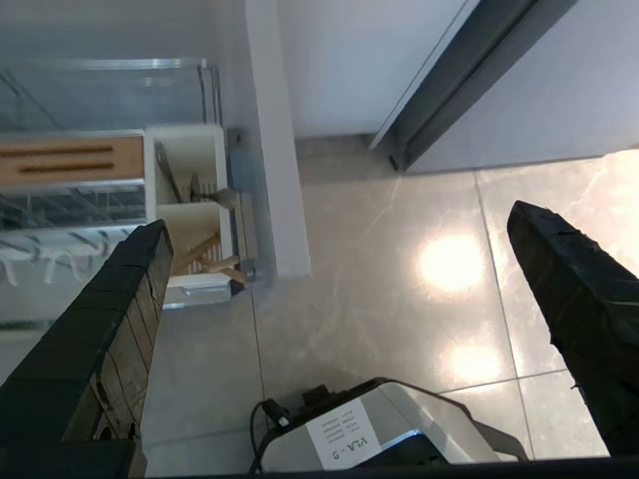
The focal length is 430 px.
Need depth of pixel (524, 131) from the camera. [inches] Answer in a sentence. -> Pixel (524, 131) sits about 34.7 inches away.
In this picture, how far from the camera is pixel (428, 234)? [inches] Tell me briefly. -> Maybe 40.8 inches.
Please tell me whether pixel (562, 207) or pixel (184, 201) is farther from the camera. Answer in a sentence. -> It's pixel (562, 207).
please estimate depth for pixel (452, 35)
[inches] Tell me briefly. -> 25.7 inches from the camera.
i need the depth for pixel (479, 101)
[inches] Tell me briefly. -> Depth: 28.0 inches.
What is the distance between pixel (33, 113) and pixel (562, 207), measured point to point? [inches] Tell me briefly. -> Approximately 45.2 inches.
distance camera pixel (33, 113)
[inches] Tell me briefly. -> Roughly 25.7 inches.
Calculate the distance from pixel (452, 35) to pixel (184, 201). [inches] Tell me briefly. -> Roughly 18.2 inches in a straight line.
